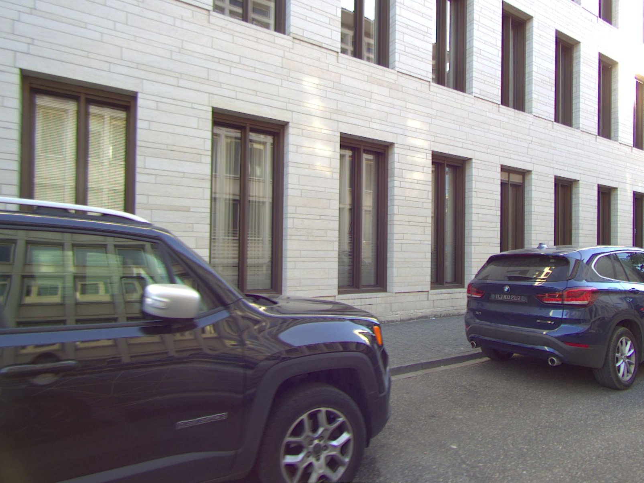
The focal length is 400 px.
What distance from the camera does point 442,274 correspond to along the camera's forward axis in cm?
926

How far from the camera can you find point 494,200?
9823 millimetres

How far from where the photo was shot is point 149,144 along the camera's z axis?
5.99 m

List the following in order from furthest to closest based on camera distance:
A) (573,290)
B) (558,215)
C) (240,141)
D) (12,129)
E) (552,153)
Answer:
(558,215) > (552,153) > (240,141) > (12,129) > (573,290)

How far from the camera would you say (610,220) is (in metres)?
12.9

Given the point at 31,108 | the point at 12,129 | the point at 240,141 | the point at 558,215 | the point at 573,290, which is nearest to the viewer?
the point at 573,290

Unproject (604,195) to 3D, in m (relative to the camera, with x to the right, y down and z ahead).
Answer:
(9.69, -1.52, 13.10)

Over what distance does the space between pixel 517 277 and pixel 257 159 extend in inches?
193

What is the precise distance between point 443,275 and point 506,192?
3.39 m

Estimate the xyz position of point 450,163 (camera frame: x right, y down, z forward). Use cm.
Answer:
(319, -185, 968)

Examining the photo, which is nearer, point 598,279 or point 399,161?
point 598,279

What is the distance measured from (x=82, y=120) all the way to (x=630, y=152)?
1624 centimetres

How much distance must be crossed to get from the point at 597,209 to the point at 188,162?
1317 cm

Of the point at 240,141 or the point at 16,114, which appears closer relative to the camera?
the point at 16,114

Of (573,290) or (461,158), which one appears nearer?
(573,290)

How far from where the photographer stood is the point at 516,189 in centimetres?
1078

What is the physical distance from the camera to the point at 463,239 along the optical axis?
9529 mm

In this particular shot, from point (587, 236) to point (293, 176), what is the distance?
10.1 m

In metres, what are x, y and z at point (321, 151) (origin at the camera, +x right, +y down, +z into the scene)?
(0.00, -1.60, 7.40)

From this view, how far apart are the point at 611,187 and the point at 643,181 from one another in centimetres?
222

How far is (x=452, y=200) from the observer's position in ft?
32.1

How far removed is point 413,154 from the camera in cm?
856

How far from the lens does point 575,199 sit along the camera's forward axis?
11737 millimetres
